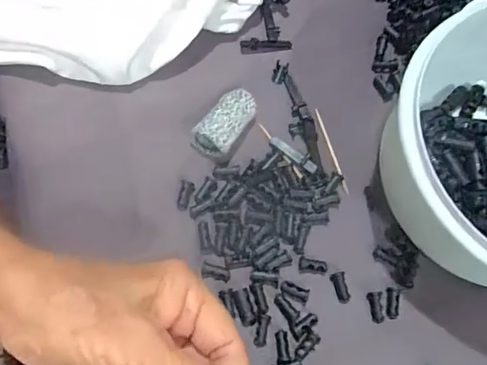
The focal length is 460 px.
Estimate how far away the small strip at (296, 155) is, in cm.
29.2
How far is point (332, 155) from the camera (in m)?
0.295
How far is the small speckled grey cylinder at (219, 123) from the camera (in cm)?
29.3
